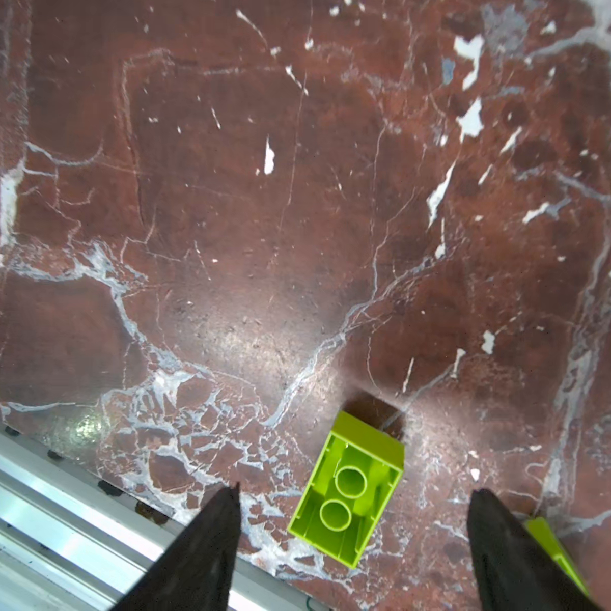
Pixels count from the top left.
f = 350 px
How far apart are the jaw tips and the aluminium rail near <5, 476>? Around 0.232 metres.
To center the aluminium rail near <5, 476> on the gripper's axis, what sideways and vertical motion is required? 0.200 metres to the left, then 0.086 metres down.
